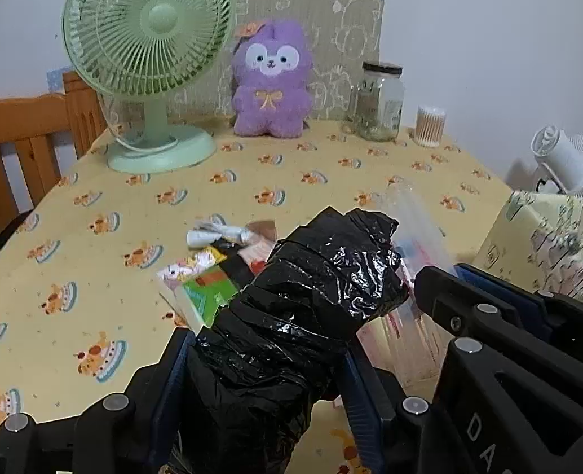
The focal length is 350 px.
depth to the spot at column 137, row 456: 6 cm
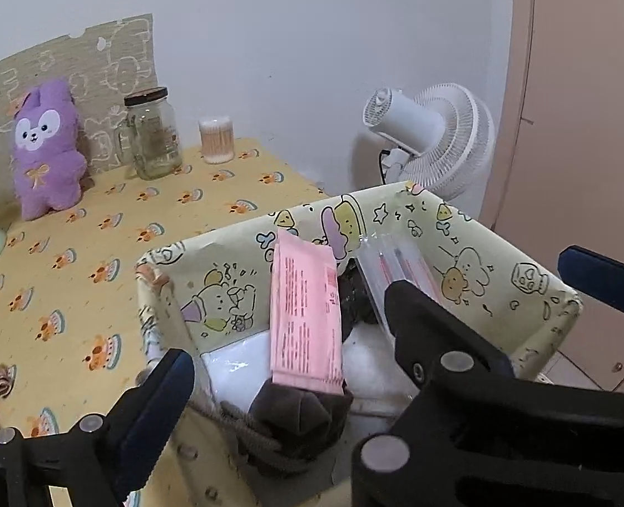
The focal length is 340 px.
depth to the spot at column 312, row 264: 20 cm
